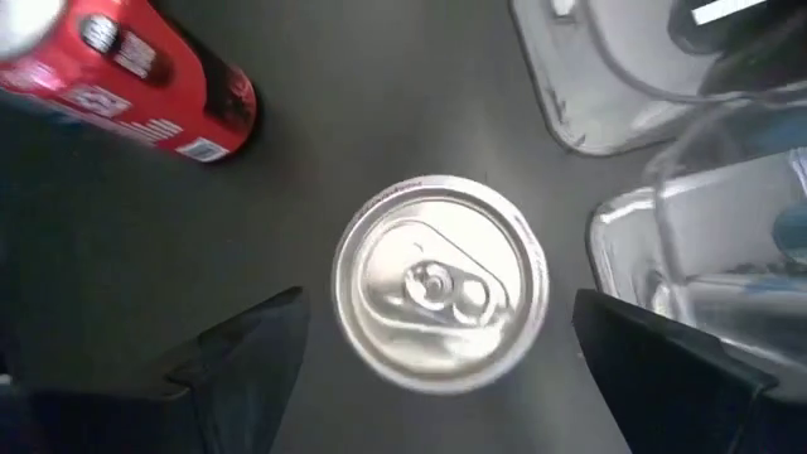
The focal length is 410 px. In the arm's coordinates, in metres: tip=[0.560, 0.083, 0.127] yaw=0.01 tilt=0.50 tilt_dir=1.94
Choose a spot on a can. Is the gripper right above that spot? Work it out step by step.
Can: at (441, 276)
Going straight down, the gripper lands at: (445, 297)
Error right in the picture: about -0.001 m
Error up in the picture: about 0.006 m
Picture right, in the arm's axes = (cos(yaw), sin(yaw)) = (cos(0.01), sin(0.01)) = (1.000, 0.010)
Picture up, in the arm's axes = (-sin(yaw), cos(yaw)) = (-0.010, 1.000)
Move = error right * picture right + error up * picture up = -0.001 * (1.000, 0.010) + 0.006 * (-0.010, 1.000) = (-0.001, 0.006) m
New position = tip + move = (0.560, 0.083) + (-0.001, 0.006) = (0.559, 0.089) m
Length of the move = sqrt((-0.001)^2 + 0.006^2) = 0.006 m
Lined up (within 0.02 m)? 0.006 < 0.02, so yes
